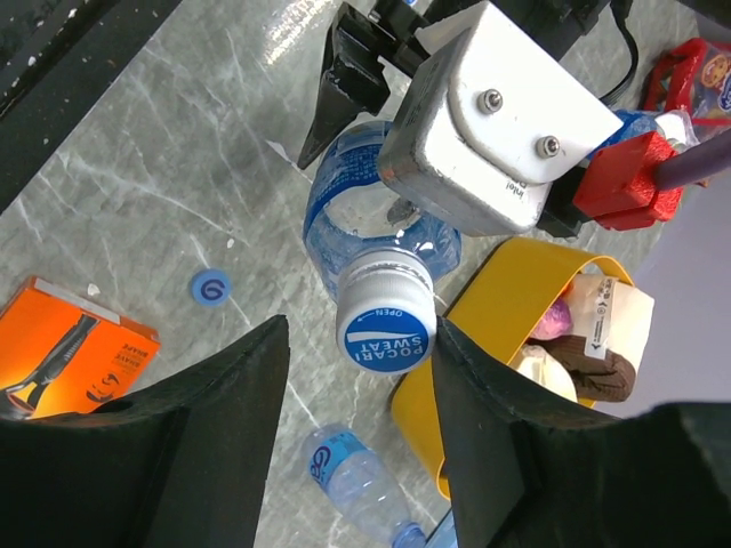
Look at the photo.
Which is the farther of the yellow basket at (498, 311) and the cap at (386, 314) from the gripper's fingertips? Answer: yellow basket
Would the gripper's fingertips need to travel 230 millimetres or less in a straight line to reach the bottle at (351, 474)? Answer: nope
